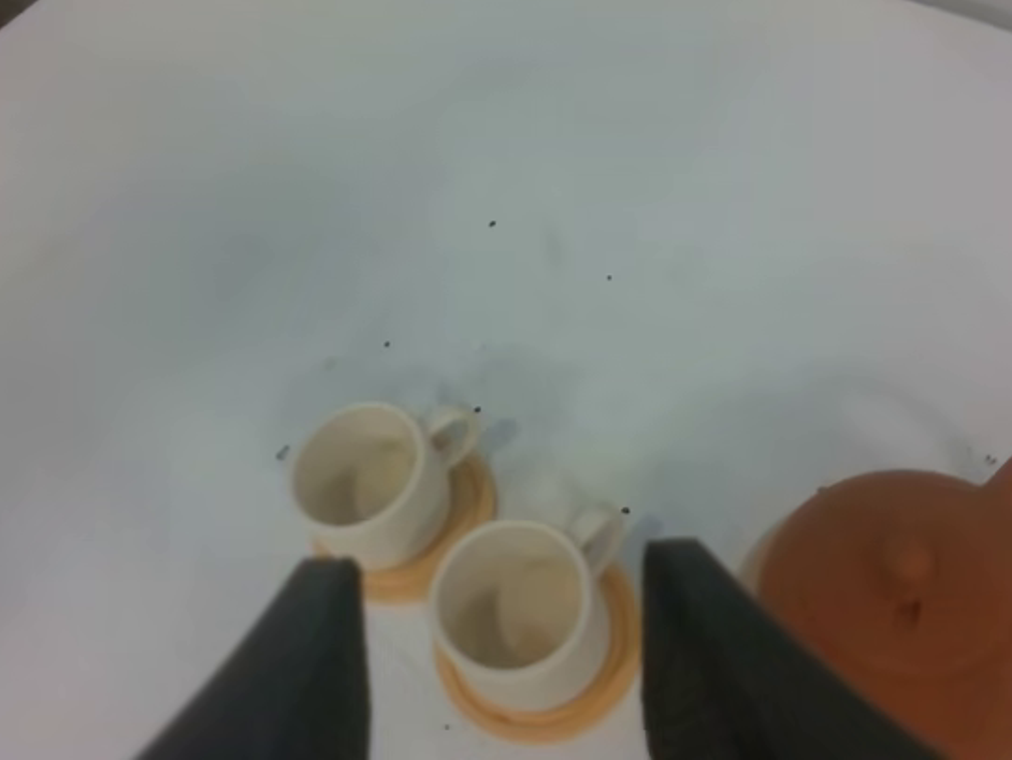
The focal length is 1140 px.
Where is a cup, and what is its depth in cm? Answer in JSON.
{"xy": [373, 470], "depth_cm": 47.1}
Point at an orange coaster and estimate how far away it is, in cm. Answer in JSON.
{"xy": [403, 583], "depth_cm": 44.9}
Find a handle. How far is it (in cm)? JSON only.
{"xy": [451, 442], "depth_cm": 45.7}
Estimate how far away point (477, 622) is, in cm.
41.9
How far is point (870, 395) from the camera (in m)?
0.42
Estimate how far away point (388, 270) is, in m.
0.53
